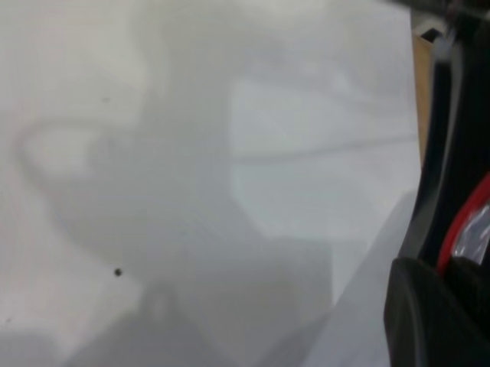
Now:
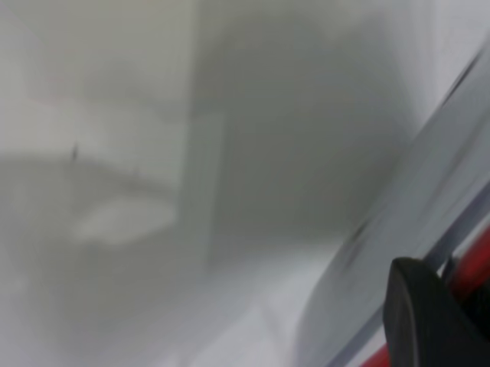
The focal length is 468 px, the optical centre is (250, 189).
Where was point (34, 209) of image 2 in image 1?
out of view
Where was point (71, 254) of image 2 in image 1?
out of view
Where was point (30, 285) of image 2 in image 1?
out of view
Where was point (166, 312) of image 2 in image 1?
out of view
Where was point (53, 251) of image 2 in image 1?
out of view
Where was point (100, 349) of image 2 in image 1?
out of view
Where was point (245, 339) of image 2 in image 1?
out of view
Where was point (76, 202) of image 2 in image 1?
out of view
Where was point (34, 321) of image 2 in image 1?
out of view
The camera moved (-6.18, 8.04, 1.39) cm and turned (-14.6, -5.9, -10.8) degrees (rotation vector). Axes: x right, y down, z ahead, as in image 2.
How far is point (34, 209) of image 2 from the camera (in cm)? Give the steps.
In image 1: out of view, so can't triangulate
Depth by eye ≈ 21.0 cm
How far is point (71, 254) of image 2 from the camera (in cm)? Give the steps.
In image 1: out of view, so can't triangulate
Depth by eye ≈ 21.7 cm
